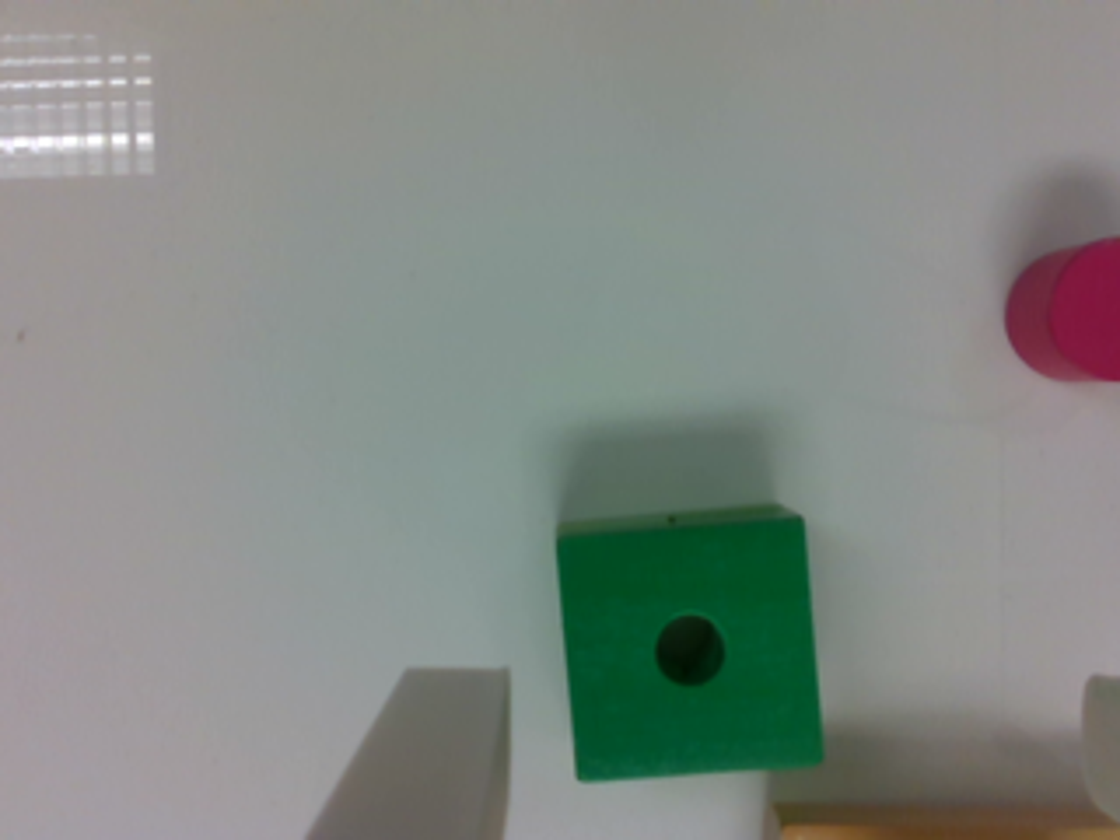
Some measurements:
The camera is 28.2 centimeters above the table.
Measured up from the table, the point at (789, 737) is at 2.9 centimeters.
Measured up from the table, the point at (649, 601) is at 2.7 centimeters.
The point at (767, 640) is 2.8 centimeters above the table.
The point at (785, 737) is 2.9 centimeters above the table.
